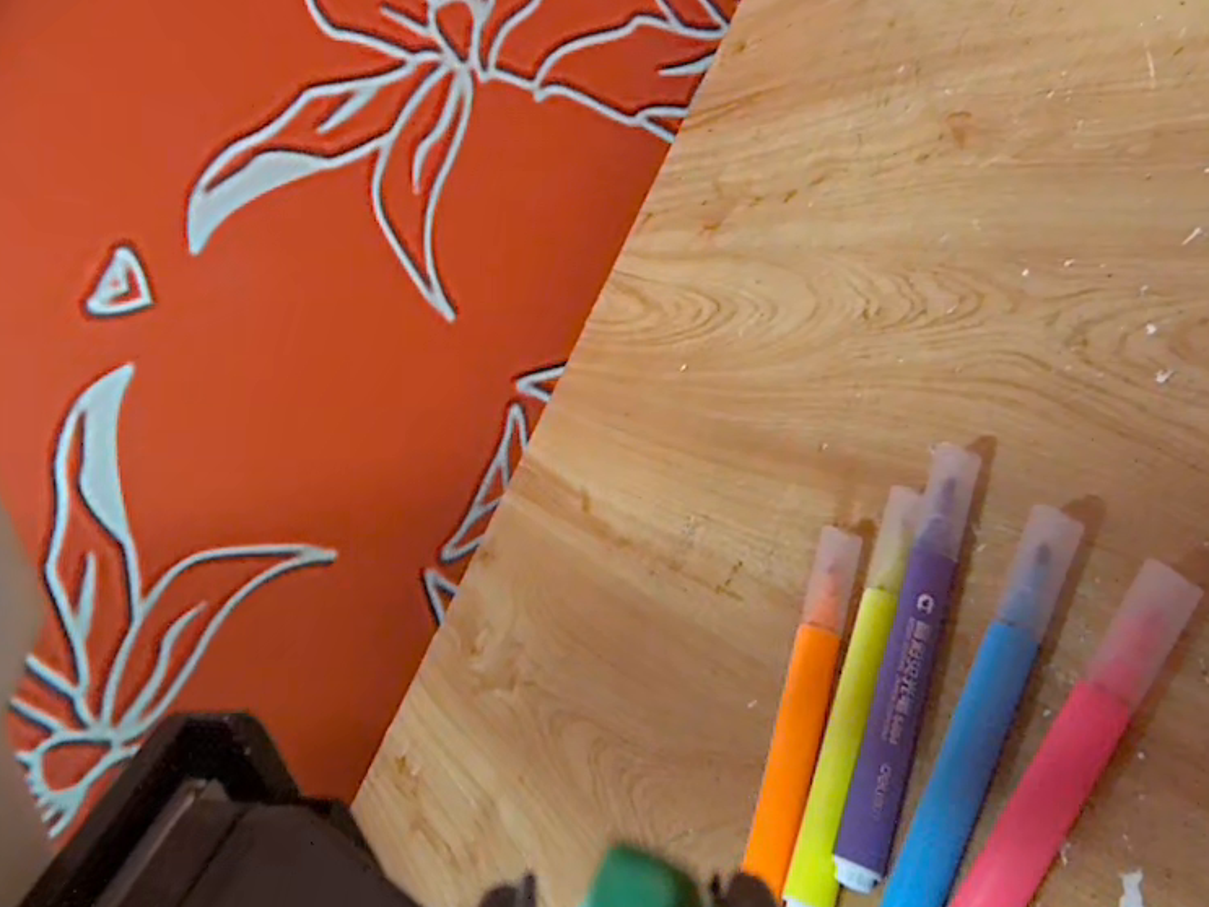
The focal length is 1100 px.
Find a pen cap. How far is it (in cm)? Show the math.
Location: (1047, 541)
Endpoints: (1020, 628), (1060, 511)
Size in the image = sqrt((1060 - 1020)^2 + (628 - 511)^2) = 124 px
Physical size: about 3.4 cm
Distance from the camera = focal length * physical size / size in the image = 1100 * 3.4 / 124 = 30.2 cm
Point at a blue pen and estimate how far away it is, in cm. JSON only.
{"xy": [982, 718], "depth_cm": 31.2}
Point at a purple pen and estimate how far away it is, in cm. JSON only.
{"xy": [928, 590], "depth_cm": 35.4}
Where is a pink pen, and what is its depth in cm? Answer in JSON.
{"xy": [1069, 759], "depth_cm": 28.4}
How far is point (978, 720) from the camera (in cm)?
31.2
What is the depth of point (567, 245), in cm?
76.8
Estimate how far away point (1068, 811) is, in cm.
28.2
